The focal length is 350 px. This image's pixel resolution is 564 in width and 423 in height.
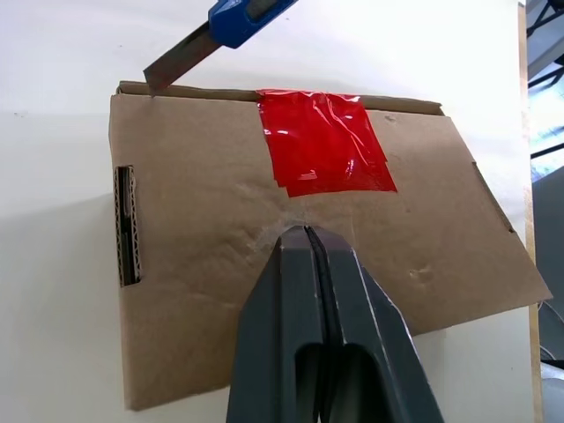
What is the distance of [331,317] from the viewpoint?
0.204 feet

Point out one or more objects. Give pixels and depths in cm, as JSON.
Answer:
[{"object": "red tape", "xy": [324, 140], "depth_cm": 12.8}]

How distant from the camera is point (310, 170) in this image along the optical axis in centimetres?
12.0

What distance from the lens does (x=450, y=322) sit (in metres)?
0.11

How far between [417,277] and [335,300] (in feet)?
0.19

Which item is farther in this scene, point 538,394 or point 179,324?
point 538,394

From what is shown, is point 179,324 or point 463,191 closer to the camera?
point 179,324

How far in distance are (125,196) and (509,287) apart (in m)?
0.13

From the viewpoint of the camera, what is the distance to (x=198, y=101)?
0.12 m

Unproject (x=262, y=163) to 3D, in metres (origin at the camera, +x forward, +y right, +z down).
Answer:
(0.115, -0.007, -0.016)

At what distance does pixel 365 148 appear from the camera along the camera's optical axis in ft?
0.43

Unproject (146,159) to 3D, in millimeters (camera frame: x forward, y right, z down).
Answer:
(105, -41, -16)

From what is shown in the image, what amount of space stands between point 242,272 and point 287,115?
64 mm

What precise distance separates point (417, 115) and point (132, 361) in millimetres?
143

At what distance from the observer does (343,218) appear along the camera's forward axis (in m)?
0.11

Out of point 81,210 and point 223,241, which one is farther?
point 81,210

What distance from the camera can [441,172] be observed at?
139 millimetres

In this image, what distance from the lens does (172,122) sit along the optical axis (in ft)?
0.37
